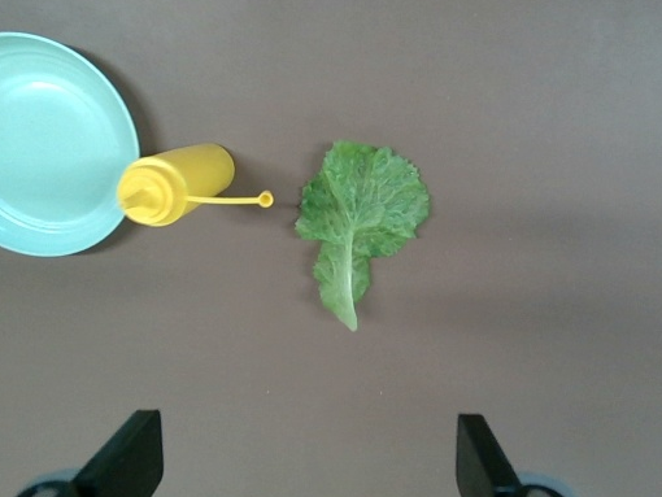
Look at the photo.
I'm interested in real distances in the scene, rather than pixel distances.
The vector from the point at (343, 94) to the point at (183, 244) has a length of 21.3 centimeters.
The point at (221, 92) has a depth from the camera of 45.7 centimeters.
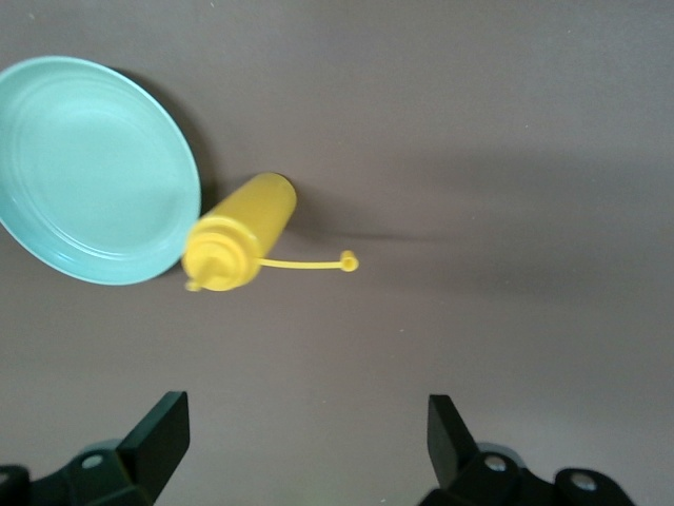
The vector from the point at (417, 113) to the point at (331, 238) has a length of 13.5 centimeters.
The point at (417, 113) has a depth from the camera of 33.9 centimeters.
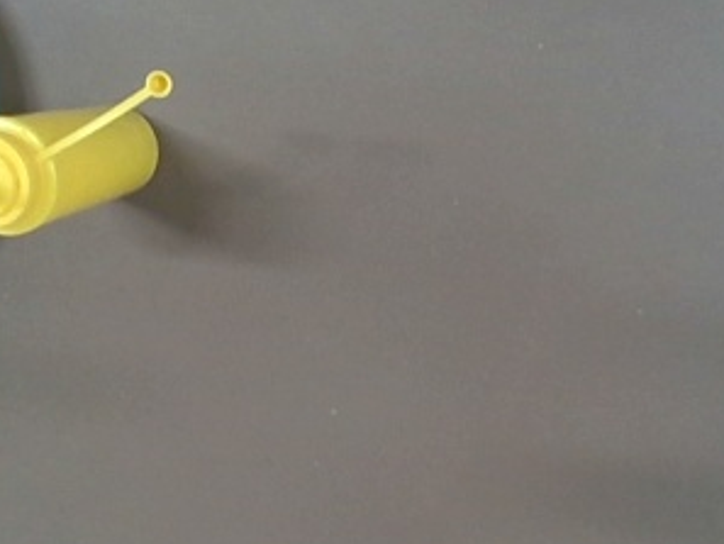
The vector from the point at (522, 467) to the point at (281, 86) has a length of 24.6 centimeters.
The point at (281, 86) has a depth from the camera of 49.7 centimeters.
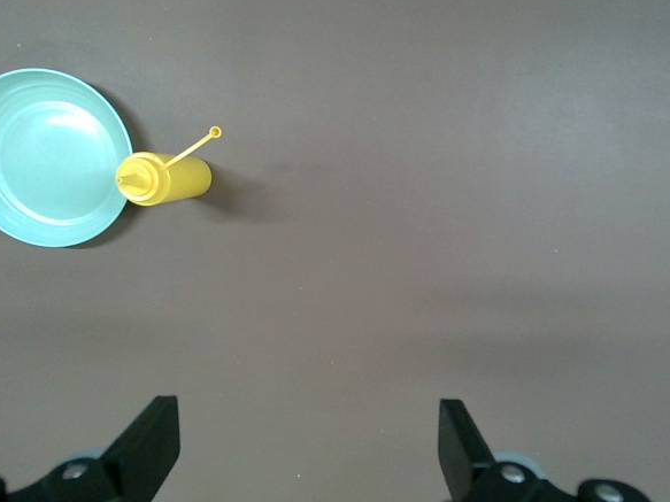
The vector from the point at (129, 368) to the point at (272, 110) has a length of 37.4 centimeters.
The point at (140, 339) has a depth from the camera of 56.8 centimeters.
